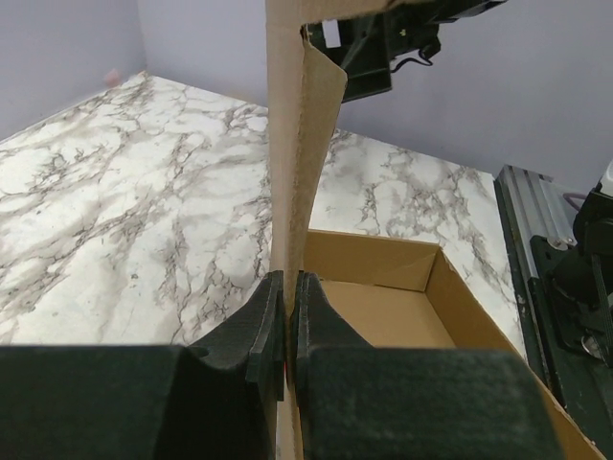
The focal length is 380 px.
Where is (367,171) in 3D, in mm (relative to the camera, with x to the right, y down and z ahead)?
(95, -105, 619)

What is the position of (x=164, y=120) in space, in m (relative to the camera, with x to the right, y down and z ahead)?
(-0.243, -0.191, 0.624)

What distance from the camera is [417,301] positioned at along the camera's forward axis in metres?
0.407

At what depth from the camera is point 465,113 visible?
66.8 cm

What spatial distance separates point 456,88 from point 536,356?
455 mm

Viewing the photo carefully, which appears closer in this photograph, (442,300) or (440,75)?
(442,300)

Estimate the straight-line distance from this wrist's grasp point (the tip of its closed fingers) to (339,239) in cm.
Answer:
23.8

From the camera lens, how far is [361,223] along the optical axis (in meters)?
0.514

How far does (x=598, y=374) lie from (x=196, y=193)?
0.512 m

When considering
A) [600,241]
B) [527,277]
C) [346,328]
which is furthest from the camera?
[527,277]

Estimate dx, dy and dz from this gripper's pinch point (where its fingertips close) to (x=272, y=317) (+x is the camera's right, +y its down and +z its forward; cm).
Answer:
(-0.3, 0.3, -5.2)

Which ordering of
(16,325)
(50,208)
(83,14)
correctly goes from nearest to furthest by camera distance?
(16,325) → (50,208) → (83,14)

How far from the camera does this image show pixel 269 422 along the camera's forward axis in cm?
8.2

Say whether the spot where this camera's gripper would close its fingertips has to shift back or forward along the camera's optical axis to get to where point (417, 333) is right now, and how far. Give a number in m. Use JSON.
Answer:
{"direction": "forward", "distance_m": 0.221}

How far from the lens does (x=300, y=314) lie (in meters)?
0.100

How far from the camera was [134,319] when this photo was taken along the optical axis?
0.349 m

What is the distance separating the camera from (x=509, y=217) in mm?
595

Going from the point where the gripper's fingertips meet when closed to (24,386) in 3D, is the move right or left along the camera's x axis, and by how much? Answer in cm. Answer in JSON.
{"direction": "left", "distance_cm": 1.8}

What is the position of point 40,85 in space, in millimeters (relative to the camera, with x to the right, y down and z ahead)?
(-401, -222, 553)

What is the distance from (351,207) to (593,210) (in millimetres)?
283

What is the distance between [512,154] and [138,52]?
75.1cm

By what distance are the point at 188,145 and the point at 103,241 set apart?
0.230 metres

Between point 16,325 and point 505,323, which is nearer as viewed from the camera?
point 16,325

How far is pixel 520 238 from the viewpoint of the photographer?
0.554 meters

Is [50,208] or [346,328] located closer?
[346,328]

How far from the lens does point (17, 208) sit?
0.424 meters
